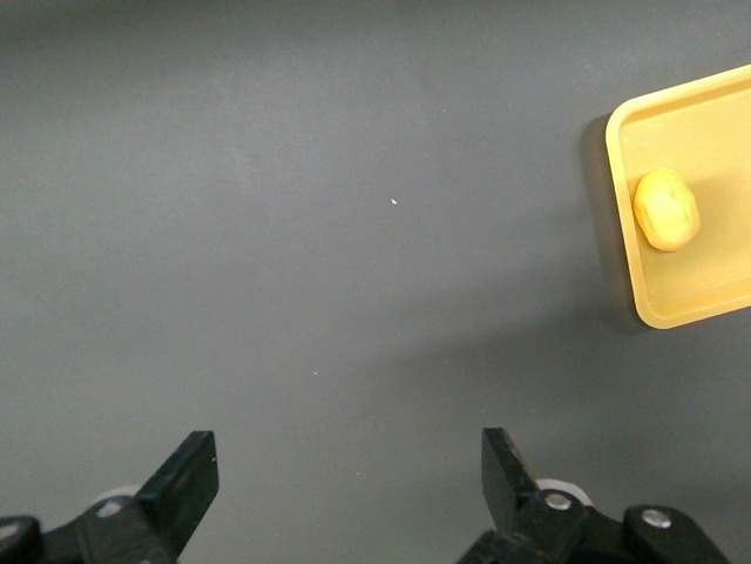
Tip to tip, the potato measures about 8.7 cm.
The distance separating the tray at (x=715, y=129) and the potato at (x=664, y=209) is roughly 13.4 cm.
